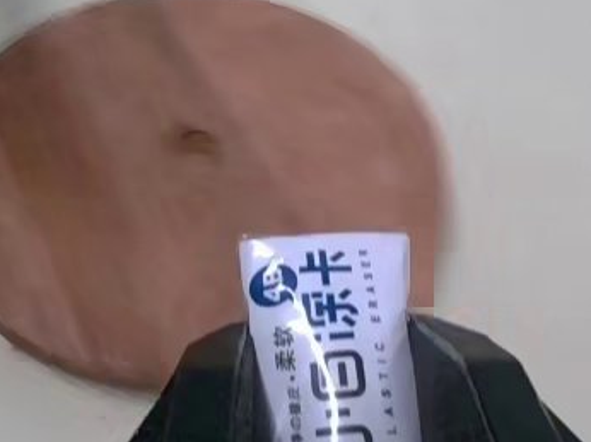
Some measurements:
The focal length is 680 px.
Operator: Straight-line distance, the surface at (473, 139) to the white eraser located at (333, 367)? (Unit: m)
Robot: About 0.143 m.
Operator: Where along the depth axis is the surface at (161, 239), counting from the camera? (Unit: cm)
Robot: About 17.0 cm.
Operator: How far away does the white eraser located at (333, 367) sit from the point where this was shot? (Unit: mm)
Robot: About 92 mm.
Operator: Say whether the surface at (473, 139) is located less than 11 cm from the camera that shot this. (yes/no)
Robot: No.
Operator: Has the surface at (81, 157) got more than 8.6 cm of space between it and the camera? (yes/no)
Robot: Yes.
